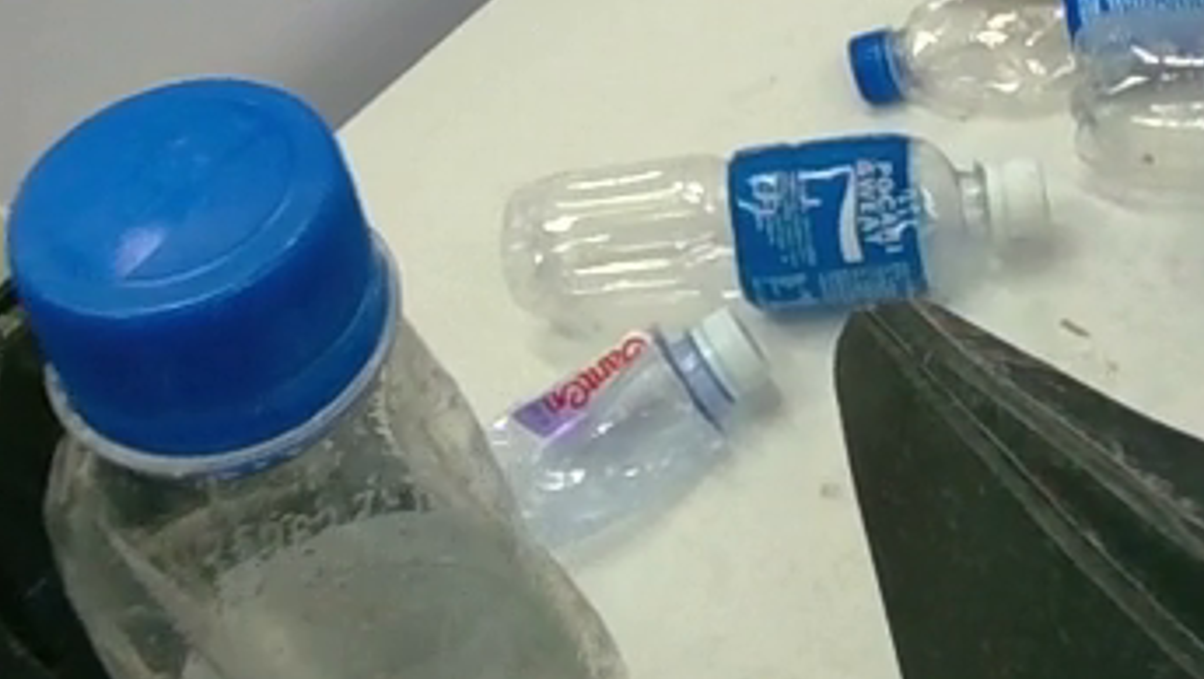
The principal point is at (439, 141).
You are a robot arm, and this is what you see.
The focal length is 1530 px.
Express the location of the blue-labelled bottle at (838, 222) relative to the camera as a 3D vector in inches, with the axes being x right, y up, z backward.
(5.9, -1.2, -22.7)

